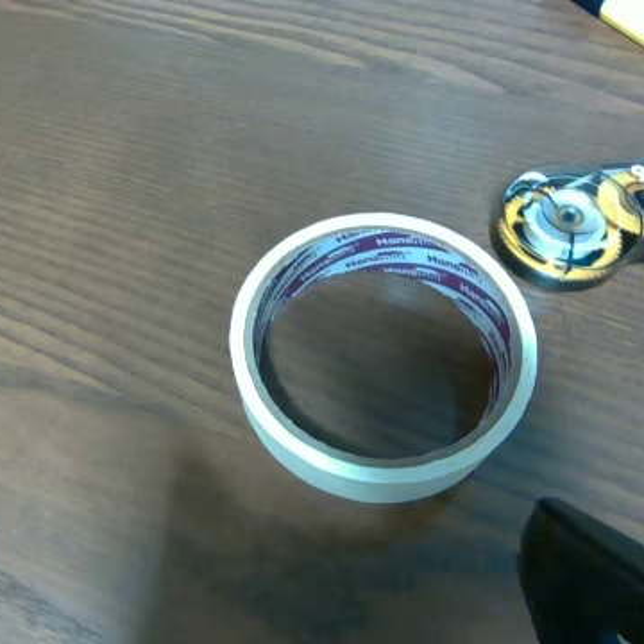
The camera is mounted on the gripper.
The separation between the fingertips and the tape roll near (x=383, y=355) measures 113 millimeters.
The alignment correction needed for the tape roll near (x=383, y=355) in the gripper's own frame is 46 millimeters right and 24 millimeters down.
